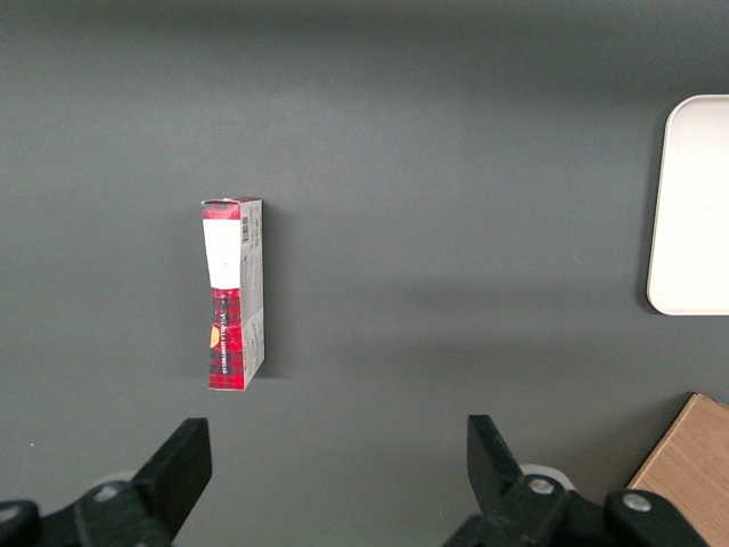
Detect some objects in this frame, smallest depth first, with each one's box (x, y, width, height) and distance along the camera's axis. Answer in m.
1. red and white box: [202, 197, 62, 194], 0.429 m
2. brown wooden block: [629, 394, 100, 153], 0.541 m
3. white plastic tray: [648, 96, 81, 219], 0.545 m

